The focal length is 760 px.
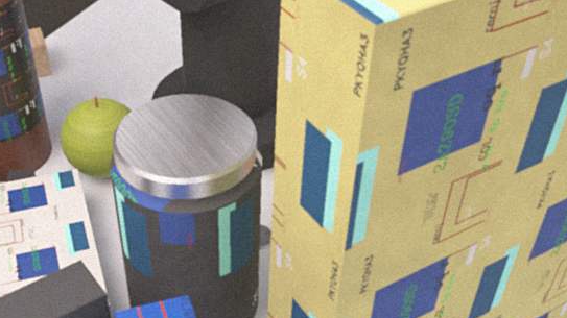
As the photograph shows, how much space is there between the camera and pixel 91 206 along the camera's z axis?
59.1cm

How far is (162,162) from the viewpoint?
0.41 m

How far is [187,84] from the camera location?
2.046ft

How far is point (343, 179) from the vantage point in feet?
0.98

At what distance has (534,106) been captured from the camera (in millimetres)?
336

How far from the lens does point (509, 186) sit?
0.36 metres
